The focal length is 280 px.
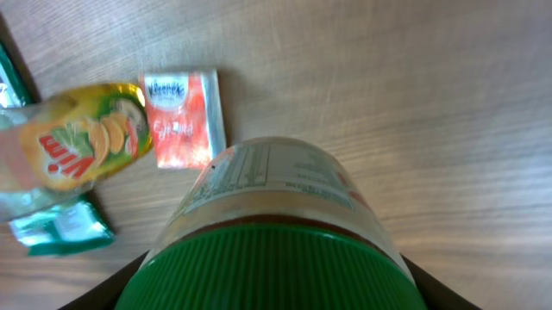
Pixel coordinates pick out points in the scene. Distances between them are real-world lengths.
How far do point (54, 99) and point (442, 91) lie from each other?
0.803 ft

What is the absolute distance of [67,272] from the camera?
381 mm

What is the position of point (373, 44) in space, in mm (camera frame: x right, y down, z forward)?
(64, -70, 178)

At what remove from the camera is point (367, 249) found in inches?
2.36

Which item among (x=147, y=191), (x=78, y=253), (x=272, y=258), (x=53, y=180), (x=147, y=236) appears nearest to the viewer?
(x=272, y=258)

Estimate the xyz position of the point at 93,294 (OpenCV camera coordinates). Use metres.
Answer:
(-0.039, 0.031, 0.060)

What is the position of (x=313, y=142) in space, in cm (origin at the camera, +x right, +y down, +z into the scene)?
(3.1, -0.9, 21.5)

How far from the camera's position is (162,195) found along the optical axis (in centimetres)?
27.7

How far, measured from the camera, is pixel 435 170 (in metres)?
0.199

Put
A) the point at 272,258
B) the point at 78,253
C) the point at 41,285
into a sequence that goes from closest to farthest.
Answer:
the point at 272,258, the point at 78,253, the point at 41,285

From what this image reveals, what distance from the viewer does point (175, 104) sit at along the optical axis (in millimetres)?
199

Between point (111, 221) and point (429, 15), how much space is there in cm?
35.1

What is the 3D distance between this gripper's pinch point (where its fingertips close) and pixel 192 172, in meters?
0.179

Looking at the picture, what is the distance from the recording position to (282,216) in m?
0.060

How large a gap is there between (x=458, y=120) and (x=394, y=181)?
2.33 inches

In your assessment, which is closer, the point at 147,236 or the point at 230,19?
the point at 230,19

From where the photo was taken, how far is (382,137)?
0.655ft

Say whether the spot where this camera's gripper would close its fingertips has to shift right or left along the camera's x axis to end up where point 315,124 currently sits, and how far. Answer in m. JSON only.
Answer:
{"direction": "right", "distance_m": 0.031}

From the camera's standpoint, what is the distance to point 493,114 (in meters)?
0.176

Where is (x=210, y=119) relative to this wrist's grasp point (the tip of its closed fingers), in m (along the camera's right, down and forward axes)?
(-0.046, -0.060, 0.108)

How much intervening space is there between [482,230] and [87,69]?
0.347m

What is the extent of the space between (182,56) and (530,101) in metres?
0.235

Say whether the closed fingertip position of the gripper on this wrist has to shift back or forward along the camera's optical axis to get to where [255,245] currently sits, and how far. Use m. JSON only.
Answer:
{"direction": "back", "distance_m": 0.041}

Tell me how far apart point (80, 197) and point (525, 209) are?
1.293ft

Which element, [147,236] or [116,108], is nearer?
[116,108]

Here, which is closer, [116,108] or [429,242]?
[116,108]

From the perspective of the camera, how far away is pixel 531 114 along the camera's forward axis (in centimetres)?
17.1
